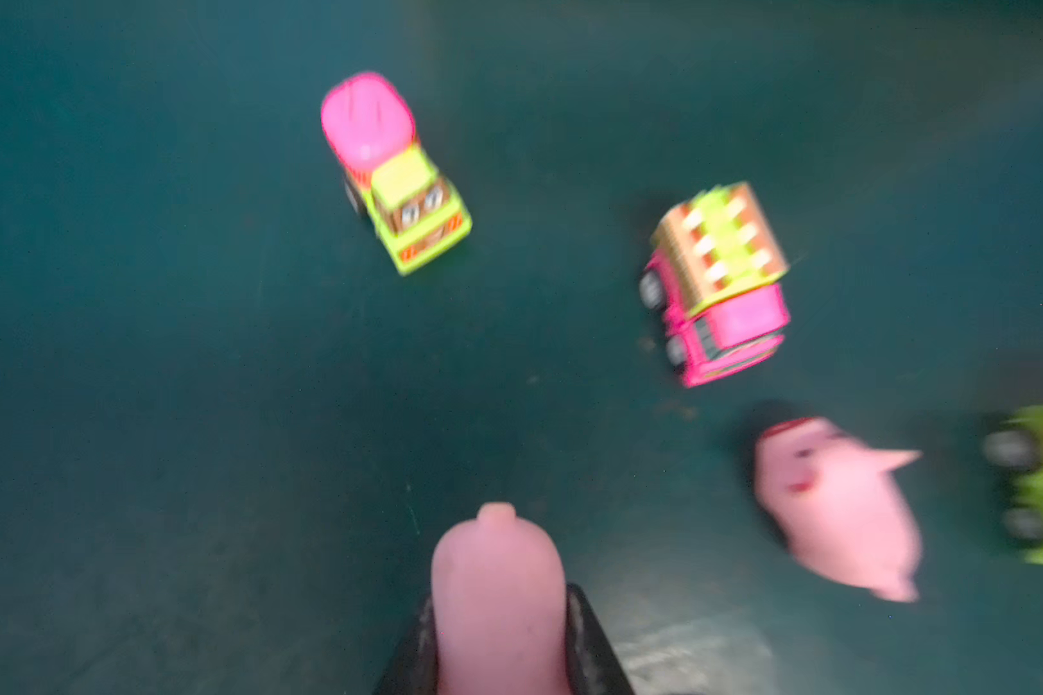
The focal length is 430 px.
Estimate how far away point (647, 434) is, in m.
0.15
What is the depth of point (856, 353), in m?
0.15
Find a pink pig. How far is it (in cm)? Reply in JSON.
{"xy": [824, 486], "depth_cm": 12.0}
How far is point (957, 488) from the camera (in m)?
0.15
